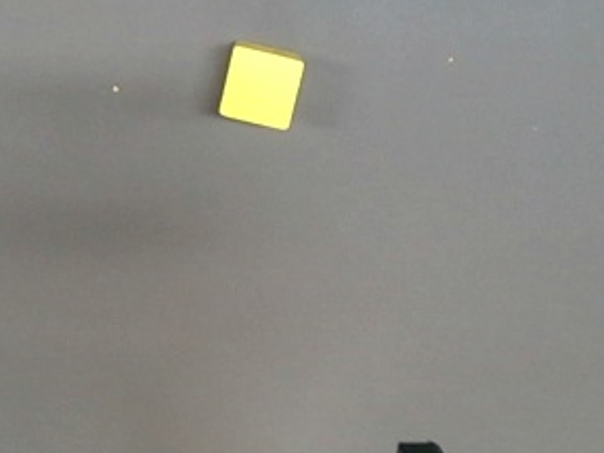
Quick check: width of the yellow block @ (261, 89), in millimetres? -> 48 millimetres
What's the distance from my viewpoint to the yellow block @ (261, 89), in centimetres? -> 55.3 centimetres
